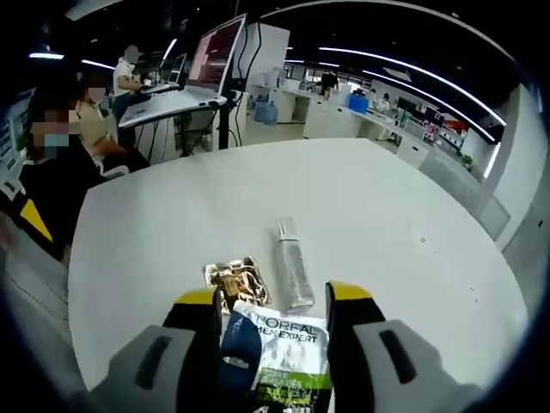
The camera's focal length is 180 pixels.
**Question:** How much farther away does pixel 391,178 sit than pixel 154,311, in centimetres? Format: JSON
**Answer:** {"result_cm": 34.5}

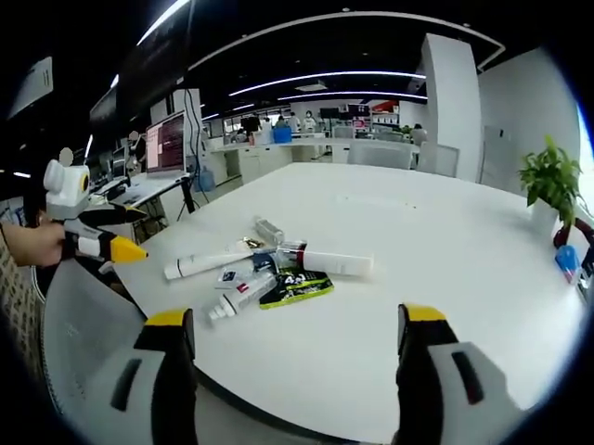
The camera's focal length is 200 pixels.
**Question:** How much farther away does pixel 335,184 sit than pixel 277,274, in centimetres? Format: JSON
**Answer:** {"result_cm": 43.3}

